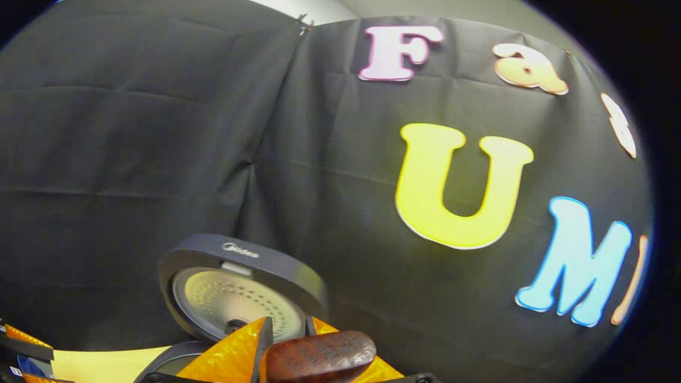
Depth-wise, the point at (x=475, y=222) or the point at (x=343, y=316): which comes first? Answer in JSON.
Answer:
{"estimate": "point at (x=475, y=222)"}
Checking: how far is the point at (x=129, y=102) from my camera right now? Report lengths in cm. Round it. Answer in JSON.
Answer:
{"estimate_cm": 53}
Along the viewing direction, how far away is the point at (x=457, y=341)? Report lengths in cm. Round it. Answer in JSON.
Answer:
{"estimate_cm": 54}
